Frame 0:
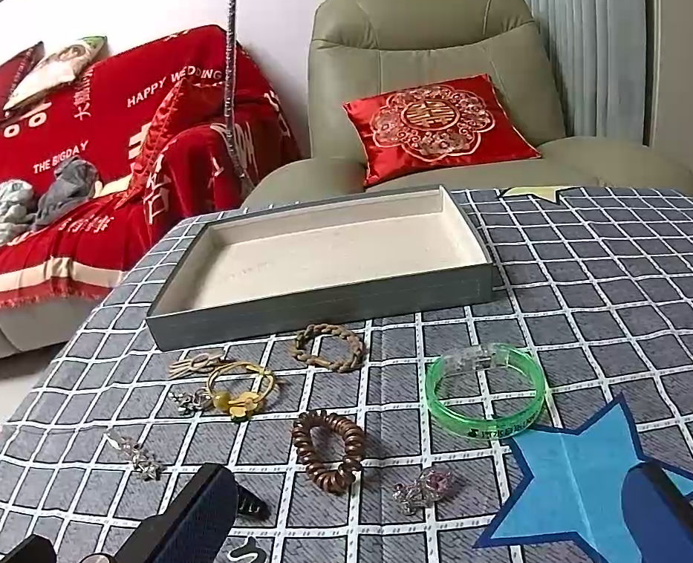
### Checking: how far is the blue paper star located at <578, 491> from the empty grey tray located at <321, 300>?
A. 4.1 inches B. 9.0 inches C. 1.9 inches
B

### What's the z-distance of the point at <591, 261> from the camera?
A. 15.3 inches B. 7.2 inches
A

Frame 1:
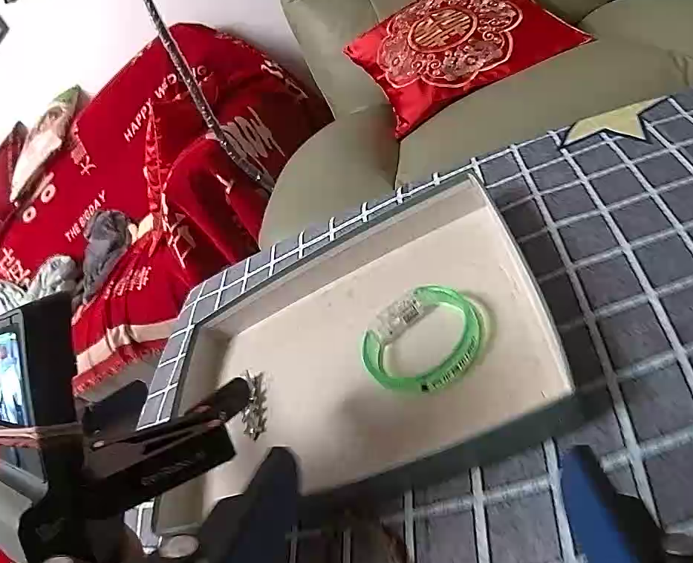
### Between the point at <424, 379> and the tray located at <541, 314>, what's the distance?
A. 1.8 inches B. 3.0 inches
B

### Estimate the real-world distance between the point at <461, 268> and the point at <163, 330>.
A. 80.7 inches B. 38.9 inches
B

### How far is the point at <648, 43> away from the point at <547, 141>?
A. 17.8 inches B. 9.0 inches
A

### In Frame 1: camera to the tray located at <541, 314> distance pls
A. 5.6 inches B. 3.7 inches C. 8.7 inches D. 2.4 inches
C

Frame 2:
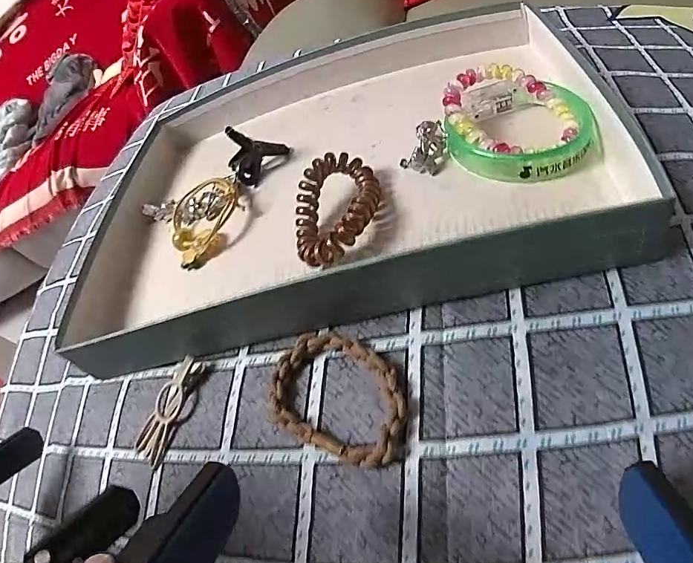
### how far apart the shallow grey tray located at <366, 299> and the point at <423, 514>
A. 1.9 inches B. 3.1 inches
B

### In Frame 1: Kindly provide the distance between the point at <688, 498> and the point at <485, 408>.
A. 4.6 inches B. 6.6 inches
A

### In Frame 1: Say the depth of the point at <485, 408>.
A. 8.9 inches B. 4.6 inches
A

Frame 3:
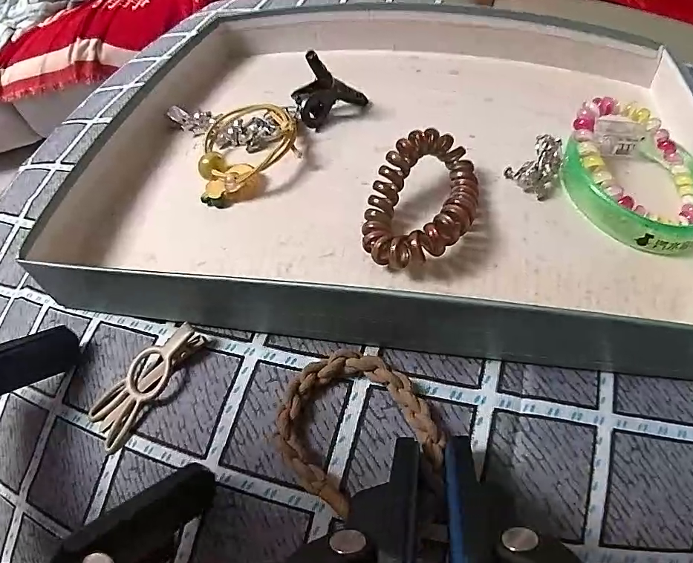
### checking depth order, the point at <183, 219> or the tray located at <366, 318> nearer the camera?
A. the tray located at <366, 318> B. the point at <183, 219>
A

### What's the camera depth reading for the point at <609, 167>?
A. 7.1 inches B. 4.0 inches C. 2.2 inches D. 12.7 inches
A

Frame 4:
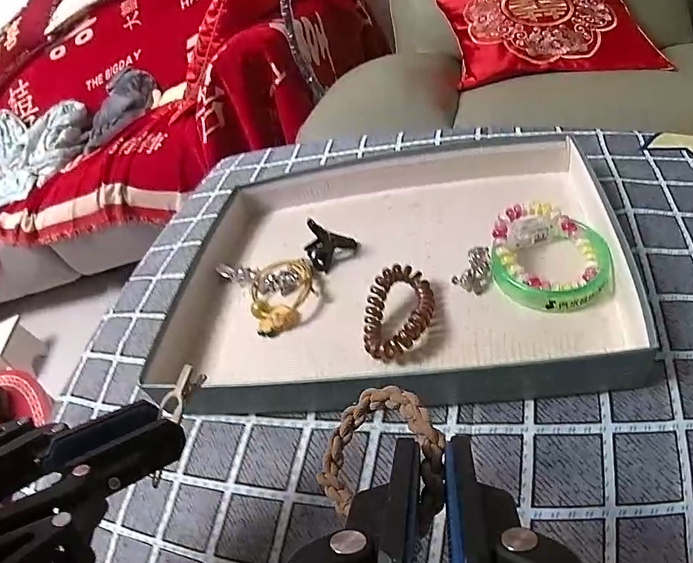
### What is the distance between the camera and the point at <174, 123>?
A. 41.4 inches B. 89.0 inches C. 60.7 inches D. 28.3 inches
A

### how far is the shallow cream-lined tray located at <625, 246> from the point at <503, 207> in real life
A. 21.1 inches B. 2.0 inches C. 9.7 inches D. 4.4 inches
D

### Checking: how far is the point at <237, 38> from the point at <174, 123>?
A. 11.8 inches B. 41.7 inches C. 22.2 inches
A

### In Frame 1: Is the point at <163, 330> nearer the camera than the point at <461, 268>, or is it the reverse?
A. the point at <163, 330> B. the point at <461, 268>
B

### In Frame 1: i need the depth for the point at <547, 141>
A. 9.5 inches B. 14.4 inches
B

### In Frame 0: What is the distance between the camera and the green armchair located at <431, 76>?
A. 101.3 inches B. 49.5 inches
B

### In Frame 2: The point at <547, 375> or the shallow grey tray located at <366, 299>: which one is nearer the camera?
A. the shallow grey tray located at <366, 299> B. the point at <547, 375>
B

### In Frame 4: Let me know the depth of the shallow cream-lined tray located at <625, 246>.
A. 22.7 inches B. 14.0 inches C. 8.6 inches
C

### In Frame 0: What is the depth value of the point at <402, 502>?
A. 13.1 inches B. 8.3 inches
B

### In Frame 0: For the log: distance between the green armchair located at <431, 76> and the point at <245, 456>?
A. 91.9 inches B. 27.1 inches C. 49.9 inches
C

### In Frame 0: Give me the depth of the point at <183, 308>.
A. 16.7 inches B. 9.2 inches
A

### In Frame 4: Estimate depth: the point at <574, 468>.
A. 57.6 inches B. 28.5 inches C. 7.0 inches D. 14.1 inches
C

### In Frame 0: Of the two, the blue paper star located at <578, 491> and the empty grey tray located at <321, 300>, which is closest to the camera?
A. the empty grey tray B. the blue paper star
B

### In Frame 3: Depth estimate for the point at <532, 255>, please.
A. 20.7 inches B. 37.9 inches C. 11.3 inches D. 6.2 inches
D

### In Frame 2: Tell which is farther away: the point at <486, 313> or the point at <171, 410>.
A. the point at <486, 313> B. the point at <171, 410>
B

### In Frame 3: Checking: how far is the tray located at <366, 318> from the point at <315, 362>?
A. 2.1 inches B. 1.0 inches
B

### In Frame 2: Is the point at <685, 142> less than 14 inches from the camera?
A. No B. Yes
B

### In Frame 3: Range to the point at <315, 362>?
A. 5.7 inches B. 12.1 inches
A

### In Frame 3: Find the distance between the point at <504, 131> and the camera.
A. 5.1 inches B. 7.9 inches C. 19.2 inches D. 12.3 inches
B

